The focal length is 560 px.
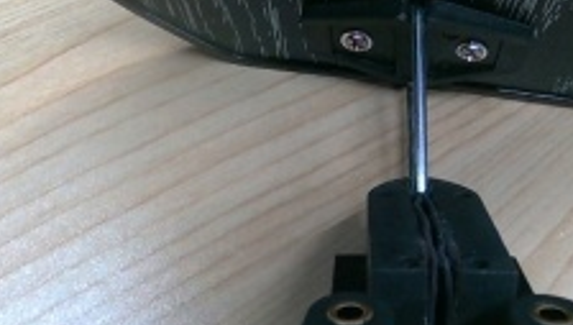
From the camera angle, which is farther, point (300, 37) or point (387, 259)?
point (300, 37)

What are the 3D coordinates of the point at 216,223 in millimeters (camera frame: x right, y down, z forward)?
(-14, 13, 116)

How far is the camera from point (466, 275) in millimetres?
71

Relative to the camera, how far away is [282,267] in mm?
110

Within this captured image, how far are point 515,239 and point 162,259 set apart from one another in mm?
72

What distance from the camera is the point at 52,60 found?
14.5cm

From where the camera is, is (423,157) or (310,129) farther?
(310,129)

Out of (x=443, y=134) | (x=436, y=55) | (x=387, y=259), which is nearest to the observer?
(x=387, y=259)

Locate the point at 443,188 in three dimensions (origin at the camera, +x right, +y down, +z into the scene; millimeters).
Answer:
(27, 4, 93)

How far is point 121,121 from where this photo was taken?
0.13 m

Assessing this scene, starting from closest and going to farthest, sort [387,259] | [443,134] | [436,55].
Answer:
[387,259], [436,55], [443,134]

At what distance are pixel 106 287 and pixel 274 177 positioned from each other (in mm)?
40

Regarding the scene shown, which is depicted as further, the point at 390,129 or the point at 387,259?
the point at 390,129

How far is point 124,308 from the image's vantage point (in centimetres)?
10.7

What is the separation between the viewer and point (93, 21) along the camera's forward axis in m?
0.15

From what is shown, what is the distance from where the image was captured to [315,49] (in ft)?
0.34

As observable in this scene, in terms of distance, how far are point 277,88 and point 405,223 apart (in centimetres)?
6.3

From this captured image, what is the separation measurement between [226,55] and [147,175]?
36mm

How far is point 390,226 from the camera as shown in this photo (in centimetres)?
8.4

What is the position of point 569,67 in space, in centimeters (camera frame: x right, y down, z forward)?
(5.3, -1.8, 9.9)

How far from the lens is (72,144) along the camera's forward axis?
0.13 m

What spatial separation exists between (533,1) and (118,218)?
0.289ft

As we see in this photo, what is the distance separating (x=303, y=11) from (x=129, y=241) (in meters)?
0.06
